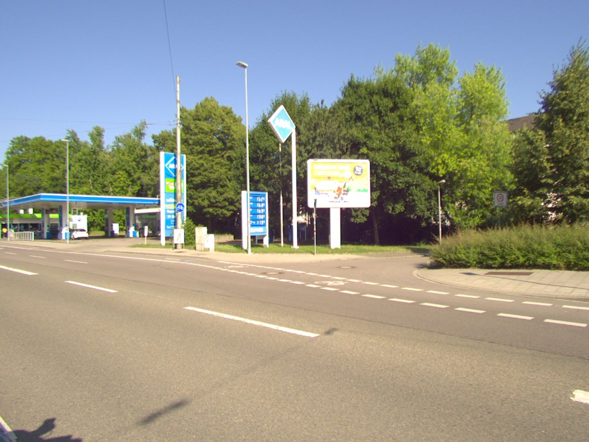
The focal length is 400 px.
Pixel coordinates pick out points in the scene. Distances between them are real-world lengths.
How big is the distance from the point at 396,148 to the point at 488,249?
1416cm

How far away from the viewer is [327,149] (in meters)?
25.4

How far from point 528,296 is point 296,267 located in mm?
9928

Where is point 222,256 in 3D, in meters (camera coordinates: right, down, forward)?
(-4.01, 1.93, 22.31)

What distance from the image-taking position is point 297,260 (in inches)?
801

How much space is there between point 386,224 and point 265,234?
15.4 metres

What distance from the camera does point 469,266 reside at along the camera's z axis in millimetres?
13639

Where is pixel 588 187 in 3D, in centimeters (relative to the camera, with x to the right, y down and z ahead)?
(1194, -132, 1609)

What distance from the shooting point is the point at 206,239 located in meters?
23.6

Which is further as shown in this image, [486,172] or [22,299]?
[486,172]

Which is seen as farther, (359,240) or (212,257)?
(359,240)

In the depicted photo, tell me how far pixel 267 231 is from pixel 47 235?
4741 cm

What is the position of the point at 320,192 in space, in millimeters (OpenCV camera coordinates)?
(1606, -1652, 24134)

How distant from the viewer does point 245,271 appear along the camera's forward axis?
51.2 ft

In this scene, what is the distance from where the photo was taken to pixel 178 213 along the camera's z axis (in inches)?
1014

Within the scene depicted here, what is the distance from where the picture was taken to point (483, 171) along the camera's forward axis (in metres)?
26.6

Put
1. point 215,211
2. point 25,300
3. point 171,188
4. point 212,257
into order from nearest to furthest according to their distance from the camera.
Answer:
point 25,300 < point 212,257 < point 171,188 < point 215,211

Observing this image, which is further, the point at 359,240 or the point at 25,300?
the point at 359,240

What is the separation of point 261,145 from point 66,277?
16.5 m

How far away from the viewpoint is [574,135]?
48.2ft

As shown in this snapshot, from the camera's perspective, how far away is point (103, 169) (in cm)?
7978

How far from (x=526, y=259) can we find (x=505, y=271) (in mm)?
740

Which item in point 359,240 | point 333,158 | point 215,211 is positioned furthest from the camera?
point 215,211
